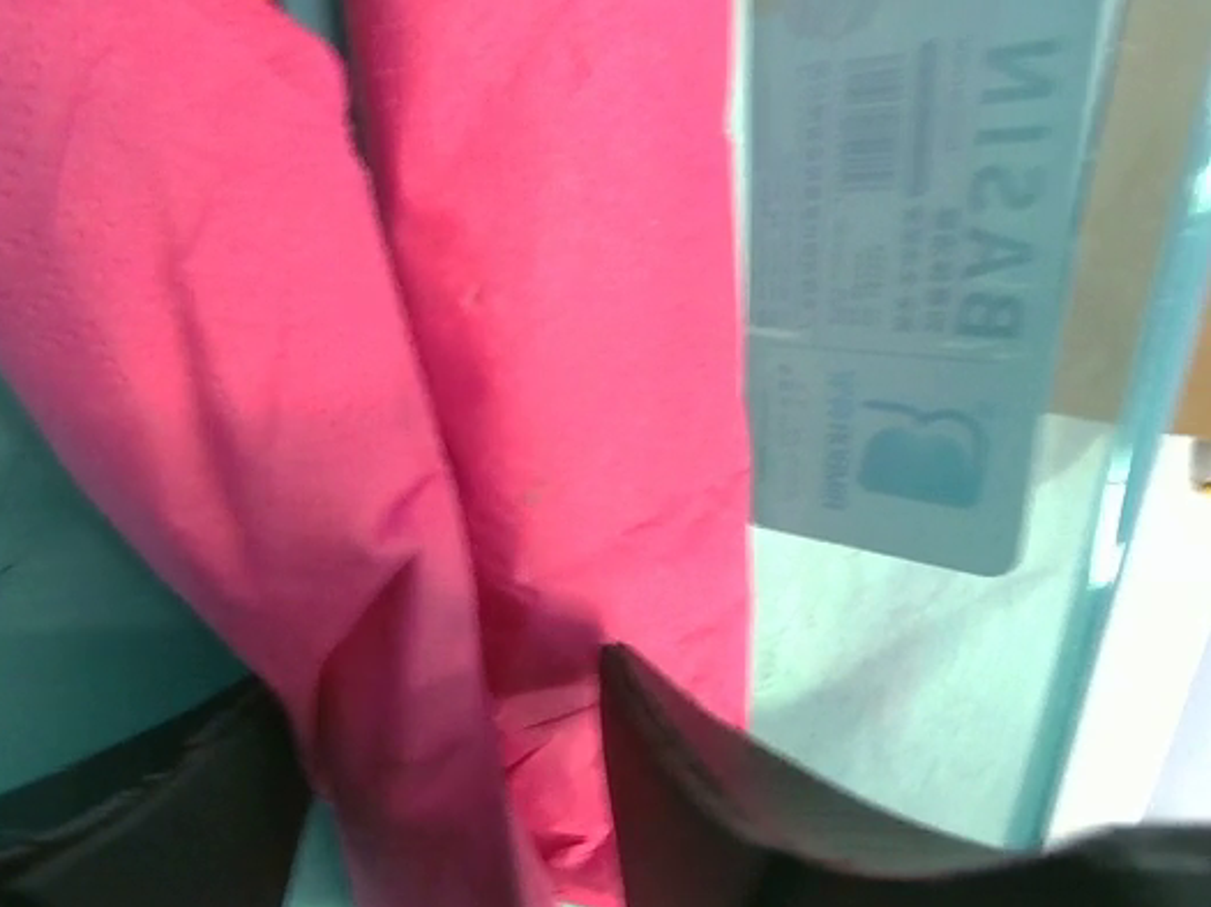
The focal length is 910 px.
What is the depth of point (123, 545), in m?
0.12
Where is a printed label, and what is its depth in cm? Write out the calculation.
Location: (914, 116)
Endpoints: (751, 262), (1064, 284)
Span in pixels = √((1064 - 751)² + (284 - 262)²) = 314 px
Actual span ≈ 4.4 cm
Depth = focal length × actual span / span in pixels = 910 × 4.4 / 314 = 12.8 cm
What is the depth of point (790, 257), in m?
0.14
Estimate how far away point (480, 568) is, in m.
0.14
